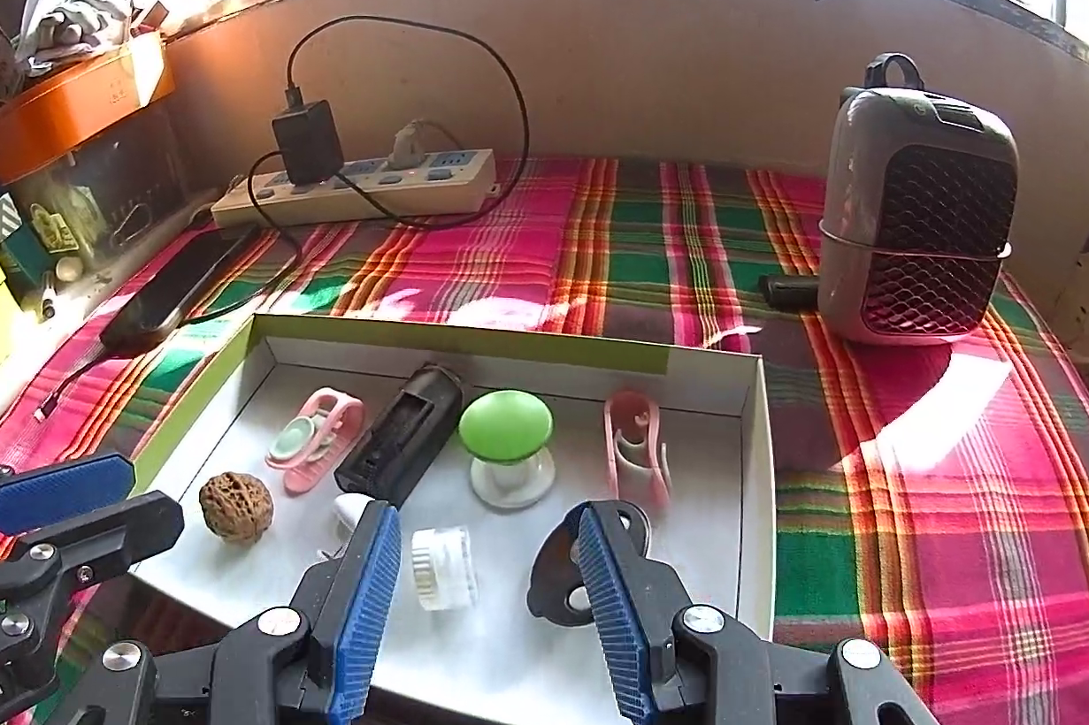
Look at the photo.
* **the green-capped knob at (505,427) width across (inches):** 1.3
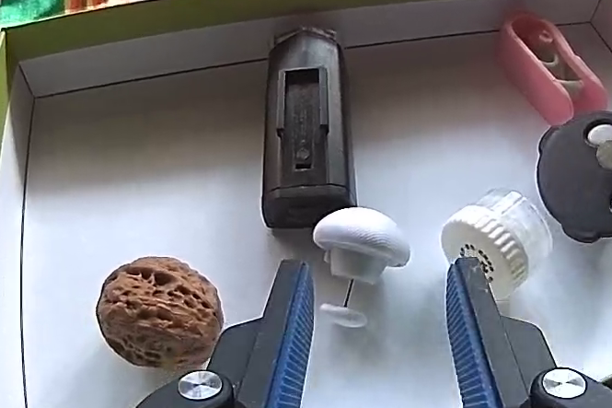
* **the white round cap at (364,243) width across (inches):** 0.8
